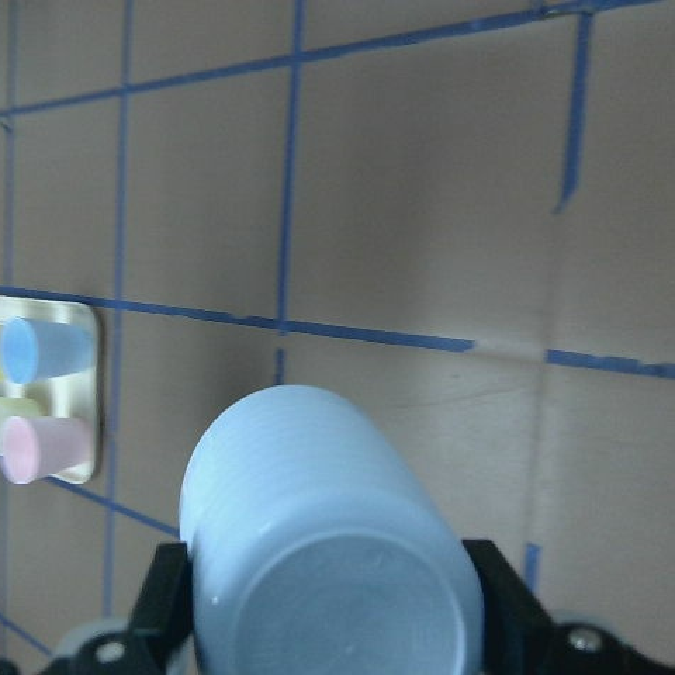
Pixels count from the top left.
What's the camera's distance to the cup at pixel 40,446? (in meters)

~0.717 m.

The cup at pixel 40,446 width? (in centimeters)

~6.4 cm.

